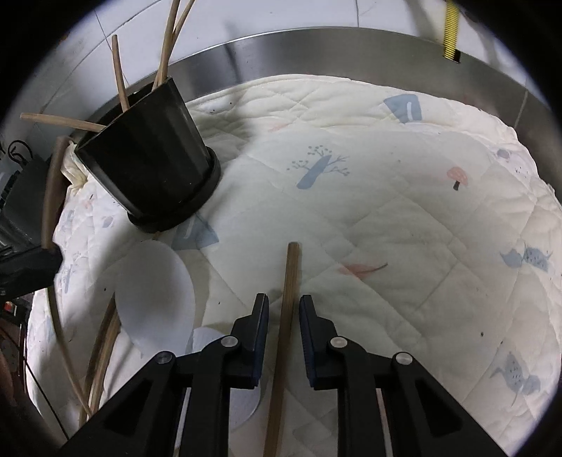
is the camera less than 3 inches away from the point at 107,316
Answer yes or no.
No.
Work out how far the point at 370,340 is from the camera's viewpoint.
4.2 inches.
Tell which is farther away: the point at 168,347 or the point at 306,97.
The point at 306,97.
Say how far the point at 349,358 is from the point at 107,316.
7.8 inches.
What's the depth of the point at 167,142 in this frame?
5.1 inches.
